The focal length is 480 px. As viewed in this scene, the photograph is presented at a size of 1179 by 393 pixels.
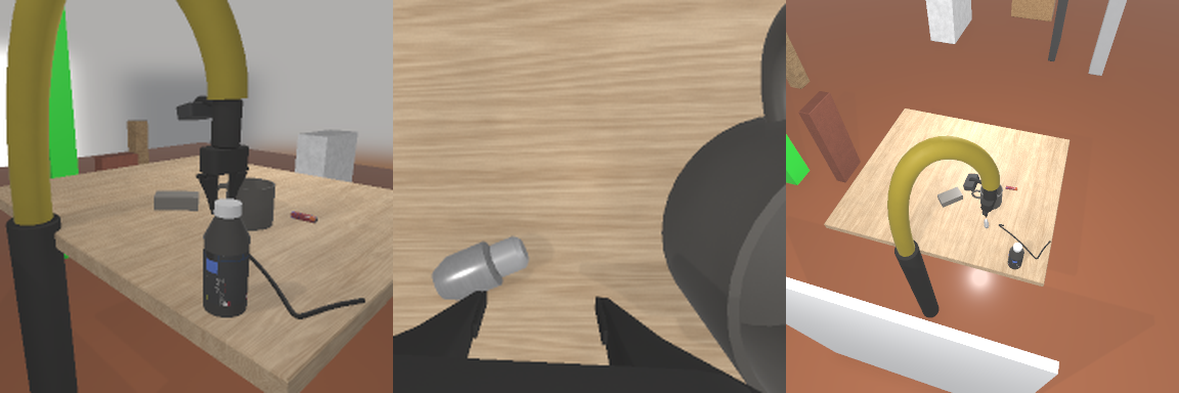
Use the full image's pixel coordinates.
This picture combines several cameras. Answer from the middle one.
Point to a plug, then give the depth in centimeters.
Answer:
[478, 267], 18.1 centimeters

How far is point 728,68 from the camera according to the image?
19.4 cm

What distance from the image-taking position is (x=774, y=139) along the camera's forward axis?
0.502 ft

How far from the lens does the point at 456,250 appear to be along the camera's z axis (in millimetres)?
198

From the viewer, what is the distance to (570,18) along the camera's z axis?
186 millimetres
